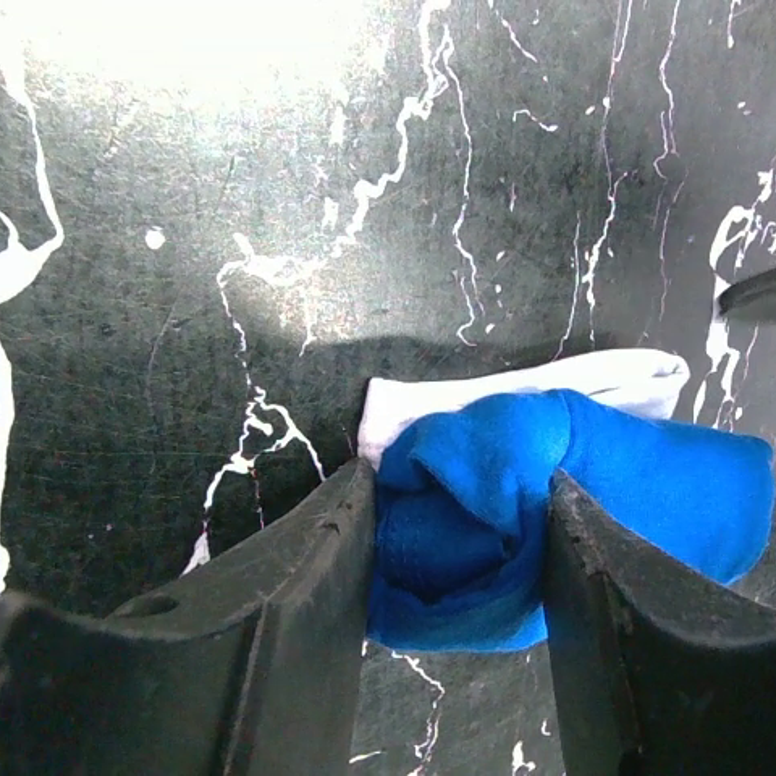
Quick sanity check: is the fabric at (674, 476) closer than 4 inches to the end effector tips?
yep
